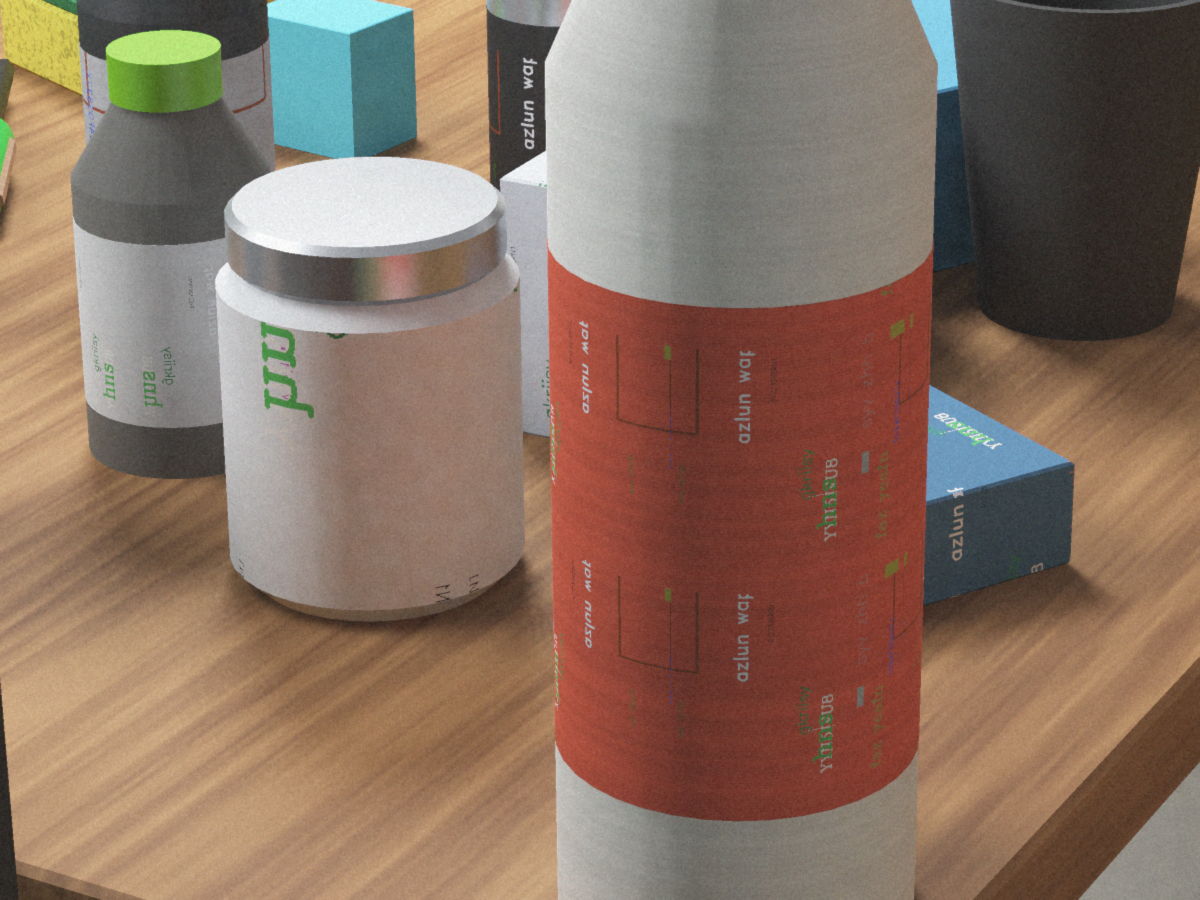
Figure out whether the block @ (342, 76) or the jar @ (371, 387) is nearer the camera.
The jar
depth of the bottle @ (157, 254)
97.1 cm
Check which of the surface at (185, 118) and the surface at (648, 519) is farther from the camera.
The surface at (185, 118)
Determine the distance from the bottle @ (157, 254) to the block @ (342, 76).
26.2 cm
The surface at (1091, 289) or the surface at (709, 133), which one's closer?
The surface at (709, 133)
